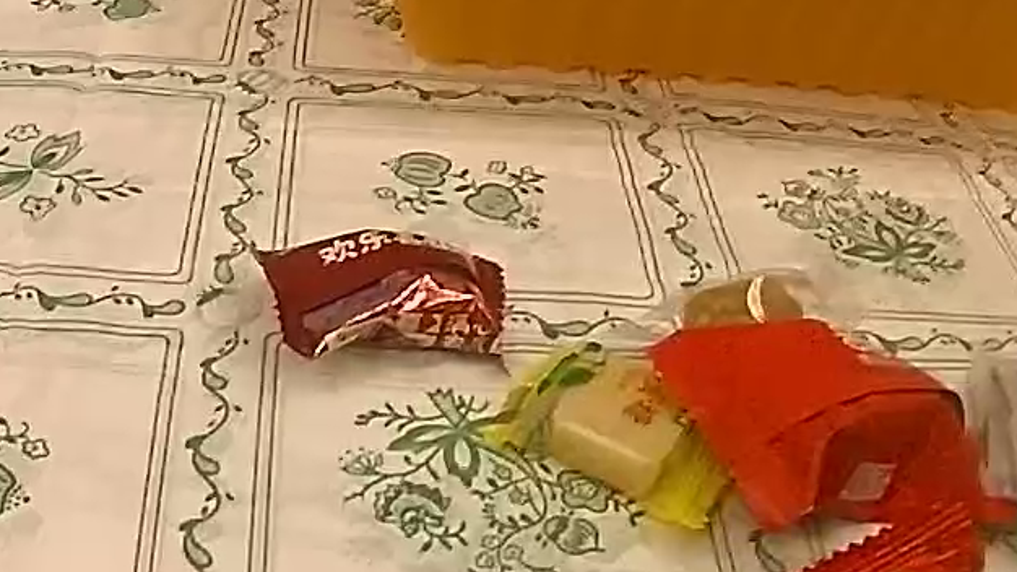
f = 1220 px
(1) If y coordinates were measured upward from the bottom edge of the photo, which of the yellow-green wrapped sweet at (611,433) or the dark red packet at (382,291) would have the larger y?
Solution: the dark red packet
(2) If the yellow-green wrapped sweet at (611,433) should be pushed away from the dark red packet at (382,291), do the fingers go on its right or left side in the camera image?
Solution: left
(3) Moving leftward in the image from the yellow-green wrapped sweet at (611,433), is the gripper heading away from or toward the dark red packet at (382,291)?
Solution: toward
